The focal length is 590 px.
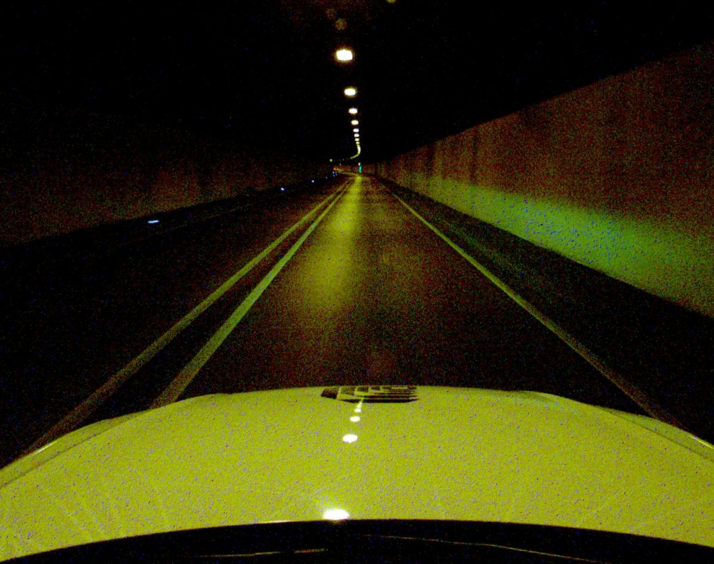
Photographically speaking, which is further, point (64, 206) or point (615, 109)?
point (64, 206)

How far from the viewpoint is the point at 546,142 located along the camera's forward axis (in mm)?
10001

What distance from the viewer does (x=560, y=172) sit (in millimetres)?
9377

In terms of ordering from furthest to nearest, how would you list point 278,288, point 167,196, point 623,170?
point 167,196 > point 278,288 > point 623,170

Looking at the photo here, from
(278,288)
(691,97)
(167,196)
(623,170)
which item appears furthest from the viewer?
(167,196)

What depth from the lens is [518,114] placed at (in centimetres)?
1185

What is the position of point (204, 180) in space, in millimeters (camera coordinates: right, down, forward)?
(-6090, -3979, 23028)

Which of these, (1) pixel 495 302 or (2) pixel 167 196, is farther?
(2) pixel 167 196

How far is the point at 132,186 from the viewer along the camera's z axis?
1598 cm

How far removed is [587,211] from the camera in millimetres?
8332

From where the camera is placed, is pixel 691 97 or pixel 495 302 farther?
pixel 495 302

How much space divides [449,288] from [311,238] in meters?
6.28

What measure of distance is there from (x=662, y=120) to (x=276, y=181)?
37931 mm

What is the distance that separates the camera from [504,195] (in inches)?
519

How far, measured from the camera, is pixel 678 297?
238 inches

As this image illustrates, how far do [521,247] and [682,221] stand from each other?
500 cm

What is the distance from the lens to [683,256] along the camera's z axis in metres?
5.91

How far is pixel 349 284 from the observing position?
8154 millimetres

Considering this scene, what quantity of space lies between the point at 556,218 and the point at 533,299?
3.07 meters

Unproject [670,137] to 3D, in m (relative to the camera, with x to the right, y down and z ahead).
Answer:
(3.28, -1.49, 5.95)

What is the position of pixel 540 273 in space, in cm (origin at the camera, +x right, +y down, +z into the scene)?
(248, -13, 806)

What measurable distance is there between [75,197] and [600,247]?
10.8 metres

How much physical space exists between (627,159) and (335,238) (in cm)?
767
